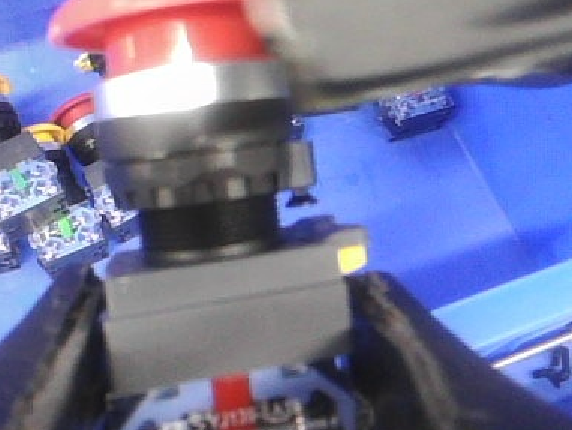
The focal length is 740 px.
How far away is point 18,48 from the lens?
43.1 centimetres

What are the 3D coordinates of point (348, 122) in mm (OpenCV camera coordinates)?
(36, -54, 434)

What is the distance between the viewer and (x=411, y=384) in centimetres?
9.2

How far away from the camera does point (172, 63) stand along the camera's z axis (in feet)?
0.344

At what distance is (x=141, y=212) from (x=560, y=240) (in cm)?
30.8

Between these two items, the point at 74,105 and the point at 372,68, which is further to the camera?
the point at 74,105

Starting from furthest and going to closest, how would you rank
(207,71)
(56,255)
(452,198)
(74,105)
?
(452,198)
(74,105)
(56,255)
(207,71)

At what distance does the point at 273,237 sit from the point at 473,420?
4.5cm

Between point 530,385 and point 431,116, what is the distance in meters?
0.147

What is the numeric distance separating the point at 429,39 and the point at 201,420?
0.057 meters

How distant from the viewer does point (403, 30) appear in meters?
0.099

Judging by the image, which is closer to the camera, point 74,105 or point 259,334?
point 259,334

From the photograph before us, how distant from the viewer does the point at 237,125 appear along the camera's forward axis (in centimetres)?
10.7

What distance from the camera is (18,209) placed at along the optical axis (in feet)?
1.119

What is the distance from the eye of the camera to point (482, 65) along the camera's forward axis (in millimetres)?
102

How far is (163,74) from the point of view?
10.5 centimetres

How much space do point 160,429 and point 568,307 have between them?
19.8 cm

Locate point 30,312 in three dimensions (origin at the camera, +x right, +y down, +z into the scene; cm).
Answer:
(-3.6, 1.4, 10.5)

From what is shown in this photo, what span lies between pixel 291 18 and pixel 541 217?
0.314 metres

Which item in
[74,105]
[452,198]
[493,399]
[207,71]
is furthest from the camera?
[452,198]

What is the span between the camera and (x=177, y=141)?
105 millimetres

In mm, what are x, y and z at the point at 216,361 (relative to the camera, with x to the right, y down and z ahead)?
(-8, 18, 91)

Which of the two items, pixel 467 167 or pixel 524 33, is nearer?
pixel 524 33
